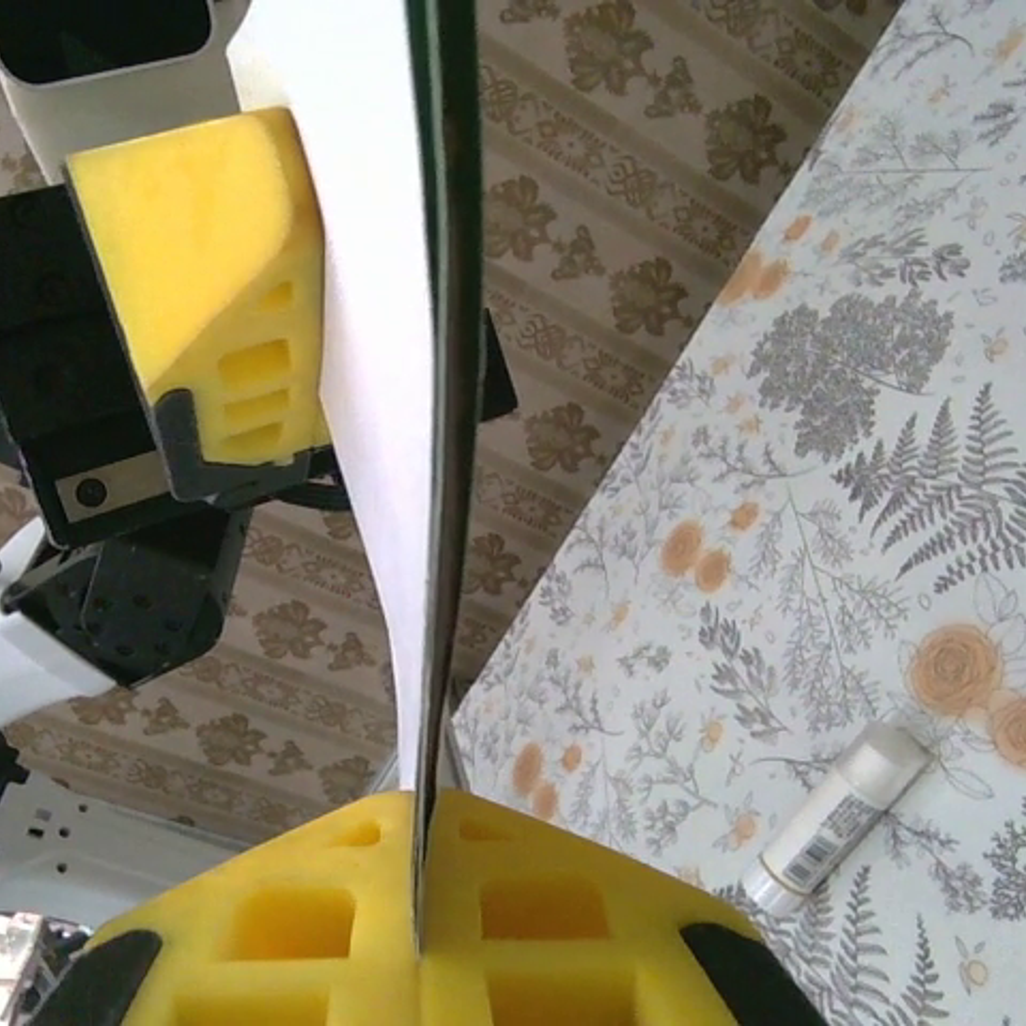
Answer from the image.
depth reading for the glue stick: 35 centimeters
the glue stick real-world length: 10 centimeters
